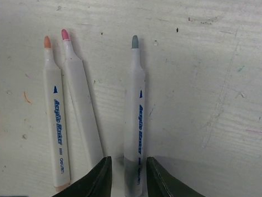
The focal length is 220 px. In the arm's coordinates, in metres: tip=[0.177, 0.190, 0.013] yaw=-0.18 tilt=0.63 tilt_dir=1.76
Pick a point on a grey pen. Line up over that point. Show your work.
Grey pen: pixel (136, 112)
Spot straight below the gripper: (128, 152)
Offset right in the image ≈ 0.005 m
Offset up in the image ≈ 0.027 m
Image right, in the arm's axes = (cos(yaw), sin(yaw)) = (cos(-0.18), sin(-0.18)) = (0.984, -0.179)
Image up, in the arm's axes = (-sin(yaw), cos(yaw)) = (0.179, 0.984)
Move = offset right * image right + offset up * image up = 0.005 * (0.984, -0.179) + 0.027 * (0.179, 0.984) = (0.010, 0.026) m
New position = tip + move = (0.177, 0.190) + (0.010, 0.026) = (0.187, 0.216) m
Distance to move = sqrt(0.010^2 + 0.026^2) = 0.028 m
Lined up before the move (within 0.02 m)? 0.028 >= 0.02, so no
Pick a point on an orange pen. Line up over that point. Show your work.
Orange pen: pixel (55, 118)
Spot straight below the gripper: (128, 152)
Offset right in the image ≈ -0.051 m
Offset up in the image ≈ 0.022 m
Image right, in the arm's axes = (cos(yaw), sin(yaw)) = (cos(-0.18), sin(-0.18)) = (0.984, -0.179)
Image up, in the arm's axes = (-sin(yaw), cos(yaw)) = (0.179, 0.984)
Move = offset right * image right + offset up * image up = -0.051 * (0.984, -0.179) + 0.022 * (0.179, 0.984) = (-0.046, 0.031) m
New position = tip + move = (0.177, 0.190) + (-0.046, 0.031) = (0.131, 0.221) m
Distance to move = sqrt((-0.046)^2 + 0.031^2) = 0.055 m
Lined up before the move (within 0.02 m)? 0.055 >= 0.02, so no
